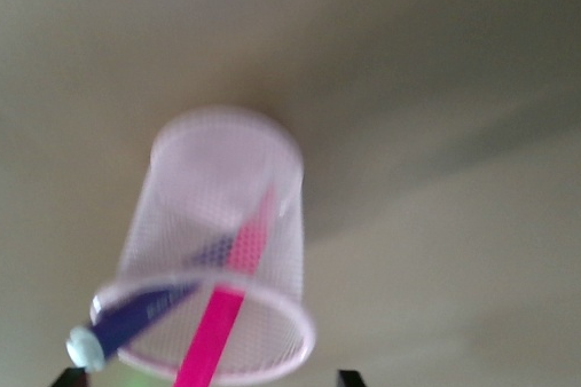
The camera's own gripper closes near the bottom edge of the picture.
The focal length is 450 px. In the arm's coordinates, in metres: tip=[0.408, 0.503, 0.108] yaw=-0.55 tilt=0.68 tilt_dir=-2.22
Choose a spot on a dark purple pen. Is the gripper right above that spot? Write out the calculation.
Dark purple pen: pixel (133, 320)
Going straight down, the gripper lands at: (239, 185)
Gap right in the picture ≈ -0.035 m
Gap up in the picture ≈ 0.005 m, after correcting for the viewing angle (in raw pixels, the point is below the landing spot)
Picture right, in the arm's axes = (cos(yaw), sin(yaw)) = (cos(-0.55), sin(-0.55)) = (0.853, -0.523)
Picture up, in the arm's axes = (-sin(yaw), cos(yaw)) = (0.523, 0.853)
Move = gap right × picture right + gap up × picture up = -0.035 × (0.853, -0.523) + 0.005 × (0.523, 0.853) = (-0.027, 0.023) m
Goal = tip + move = (0.408, 0.503) + (-0.027, 0.023) = (0.381, 0.526) m
Length of the move = √((-0.027)² + 0.023²) = 0.035 m
Lined up (within 0.02 m)? 0.035 ≥ 0.02, so no
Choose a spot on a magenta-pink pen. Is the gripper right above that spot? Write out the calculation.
Magenta-pink pen: pixel (210, 355)
Going straight down, the gripper lands at: (239, 185)
Gap right in the picture ≈ -0.008 m
Gap up in the picture ≈ -0.026 m
Picture right, in the arm's axes = (cos(yaw), sin(yaw)) = (cos(-0.55), sin(-0.55)) = (0.853, -0.523)
Picture up, in the arm's axes = (-sin(yaw), cos(yaw)) = (0.523, 0.853)
Move = gap right × picture right + gap up × picture up = -0.008 × (0.853, -0.523) + (-0.026) × (0.523, 0.853) = (-0.020, -0.018) m
Goal = tip + move = (0.408, 0.503) + (-0.020, -0.018) = (0.388, 0.485) m
Length of the move = √((-0.020)² + (-0.018)²) = 0.027 m
Lined up (within 0.02 m)? 0.027 ≥ 0.02, so no
